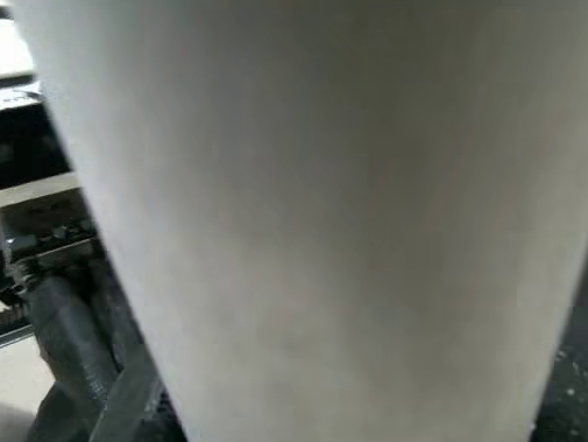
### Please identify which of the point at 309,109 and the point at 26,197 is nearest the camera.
The point at 309,109

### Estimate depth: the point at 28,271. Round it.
6 inches

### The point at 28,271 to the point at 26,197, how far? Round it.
1 inch

